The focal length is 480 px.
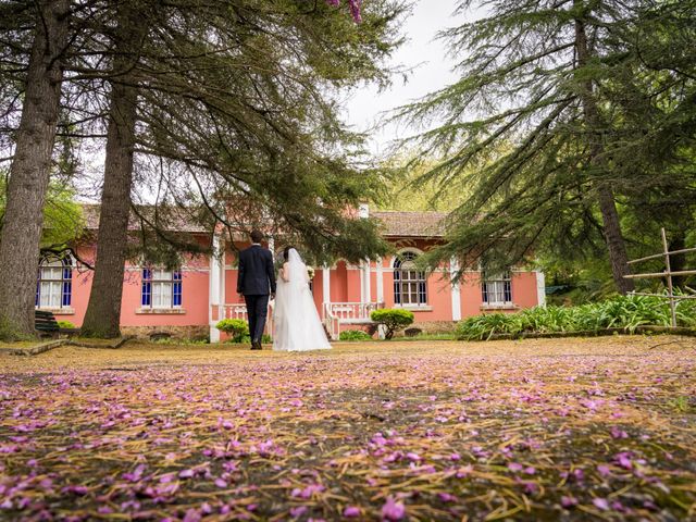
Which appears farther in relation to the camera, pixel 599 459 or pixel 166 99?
pixel 166 99

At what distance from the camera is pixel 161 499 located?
111 cm

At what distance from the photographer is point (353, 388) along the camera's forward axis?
2785 millimetres

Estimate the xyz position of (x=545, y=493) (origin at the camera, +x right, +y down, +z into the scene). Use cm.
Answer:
(45, 53, 111)

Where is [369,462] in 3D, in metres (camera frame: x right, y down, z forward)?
(0.06, 0.56, 1.35)

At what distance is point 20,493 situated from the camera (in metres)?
1.15

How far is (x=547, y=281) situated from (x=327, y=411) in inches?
1047

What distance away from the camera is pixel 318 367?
4.29 metres

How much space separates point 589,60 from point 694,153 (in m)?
2.78

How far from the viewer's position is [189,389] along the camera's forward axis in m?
2.89

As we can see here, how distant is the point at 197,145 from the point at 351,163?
9.00 ft

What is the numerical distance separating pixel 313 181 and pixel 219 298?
12609 millimetres

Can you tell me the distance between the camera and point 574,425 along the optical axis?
65.9 inches

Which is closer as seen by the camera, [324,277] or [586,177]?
[586,177]

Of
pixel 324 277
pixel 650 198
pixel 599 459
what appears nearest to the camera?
pixel 599 459

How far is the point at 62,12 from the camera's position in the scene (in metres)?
6.78

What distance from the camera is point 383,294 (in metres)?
20.8

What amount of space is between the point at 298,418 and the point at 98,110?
917 centimetres

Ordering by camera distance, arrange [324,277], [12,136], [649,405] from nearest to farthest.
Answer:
[649,405]
[12,136]
[324,277]

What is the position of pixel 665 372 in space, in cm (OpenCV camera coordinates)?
(207, 73, 315)

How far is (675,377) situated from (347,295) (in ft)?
59.0

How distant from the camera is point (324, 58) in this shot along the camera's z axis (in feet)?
20.2

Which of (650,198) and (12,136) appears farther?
(650,198)
